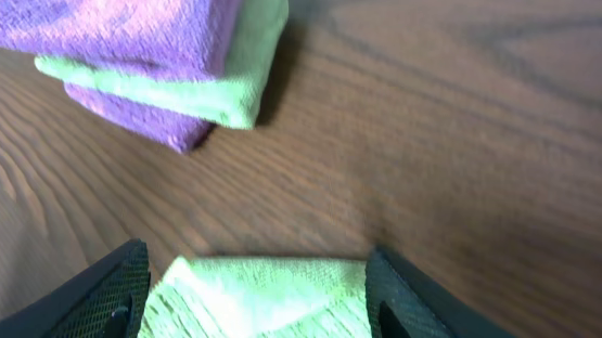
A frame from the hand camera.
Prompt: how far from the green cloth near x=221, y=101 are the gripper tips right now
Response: 13.3 cm.

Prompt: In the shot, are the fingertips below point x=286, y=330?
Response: No.

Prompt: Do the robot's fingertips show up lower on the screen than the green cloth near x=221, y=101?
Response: Yes.

